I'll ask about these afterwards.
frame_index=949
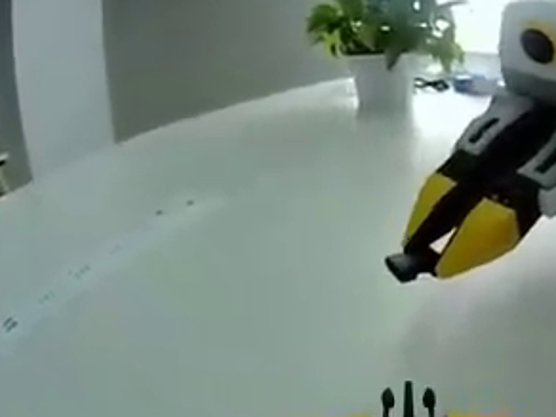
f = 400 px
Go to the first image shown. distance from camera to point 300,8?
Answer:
221.6 cm
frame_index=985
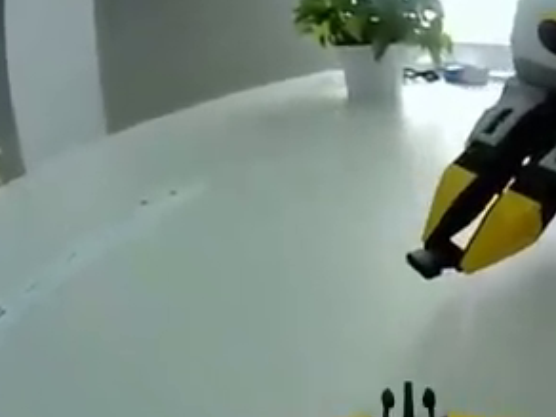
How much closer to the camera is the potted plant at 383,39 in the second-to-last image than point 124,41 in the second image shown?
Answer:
199.4 cm
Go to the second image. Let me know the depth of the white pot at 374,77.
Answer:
83.5 cm
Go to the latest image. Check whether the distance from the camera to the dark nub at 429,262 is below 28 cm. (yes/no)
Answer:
Yes
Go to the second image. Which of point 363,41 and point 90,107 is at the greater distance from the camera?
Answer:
Point 90,107
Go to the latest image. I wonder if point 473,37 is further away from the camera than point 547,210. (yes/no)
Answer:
Yes
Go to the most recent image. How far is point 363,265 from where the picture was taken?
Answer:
25.4 cm
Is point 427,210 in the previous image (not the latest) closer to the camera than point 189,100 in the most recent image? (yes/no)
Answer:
Yes
